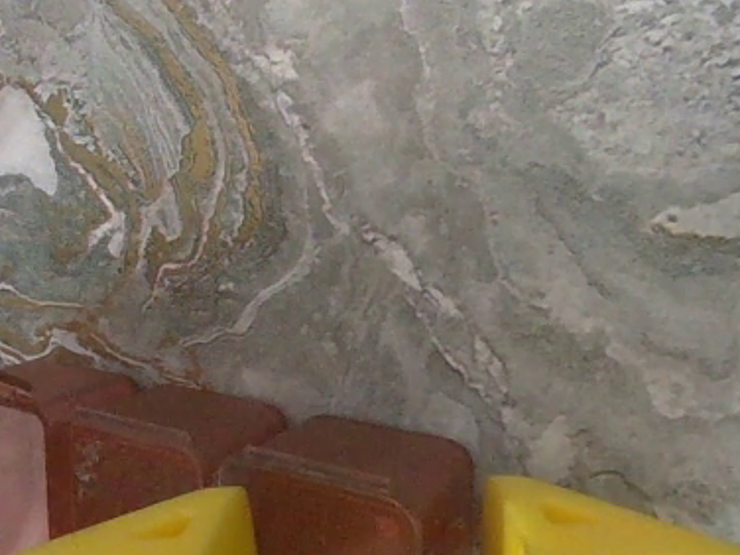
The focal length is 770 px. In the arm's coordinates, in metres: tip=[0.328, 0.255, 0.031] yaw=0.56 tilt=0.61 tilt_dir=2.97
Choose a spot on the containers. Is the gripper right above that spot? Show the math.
Containers: at (317, 520)
Going straight down, the gripper lands at: (367, 518)
Offset right in the picture ≈ -0.003 m
Offset up in the picture ≈ 0.002 m
Picture right, in the arm's axes = (cos(yaw), sin(yaw)) = (cos(0.56), sin(0.56)) = (0.847, 0.531)
Picture up, in the arm's axes = (-sin(yaw), cos(yaw)) = (-0.531, 0.847)
Move = offset right × picture right + offset up × picture up = -0.003 × (0.847, 0.531) + 0.002 × (-0.531, 0.847) = (-0.004, 0.000) m
Target = tip + move = (0.328, 0.255) + (-0.004, 0.000) = (0.324, 0.255) m
Distance to move = √((-0.004)² + 0.000²) = 0.004 m
Lined up (within 0.02 m)? 0.004 < 0.02, so yes
